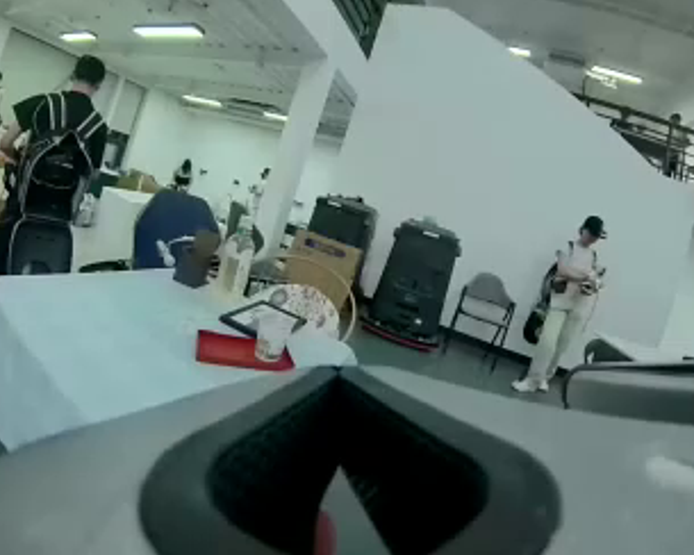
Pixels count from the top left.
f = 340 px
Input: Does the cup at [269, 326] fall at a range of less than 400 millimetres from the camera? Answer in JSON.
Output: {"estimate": false}
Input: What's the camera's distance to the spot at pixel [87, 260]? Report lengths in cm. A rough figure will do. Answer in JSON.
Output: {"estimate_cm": 291}
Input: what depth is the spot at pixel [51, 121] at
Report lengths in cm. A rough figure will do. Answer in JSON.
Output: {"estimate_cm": 121}
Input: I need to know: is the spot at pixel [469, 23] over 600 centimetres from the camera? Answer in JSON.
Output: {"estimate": false}
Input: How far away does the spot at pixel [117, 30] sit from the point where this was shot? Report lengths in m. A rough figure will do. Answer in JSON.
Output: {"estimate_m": 3.59}
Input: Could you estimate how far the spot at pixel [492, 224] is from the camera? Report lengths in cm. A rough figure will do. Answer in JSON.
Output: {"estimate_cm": 335}
